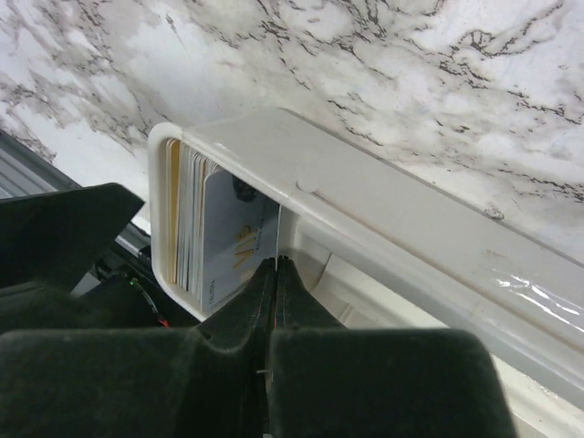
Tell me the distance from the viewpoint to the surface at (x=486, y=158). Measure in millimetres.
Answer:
approx. 130 millimetres
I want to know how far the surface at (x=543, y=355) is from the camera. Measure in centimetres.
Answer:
approx. 8.3 centimetres
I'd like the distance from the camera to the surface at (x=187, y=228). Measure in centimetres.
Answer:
approx. 15.3 centimetres
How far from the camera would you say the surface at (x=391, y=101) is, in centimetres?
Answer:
approx. 13.8 centimetres
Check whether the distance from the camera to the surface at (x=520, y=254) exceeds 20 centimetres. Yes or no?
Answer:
no
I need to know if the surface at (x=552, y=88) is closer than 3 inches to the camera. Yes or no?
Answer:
no
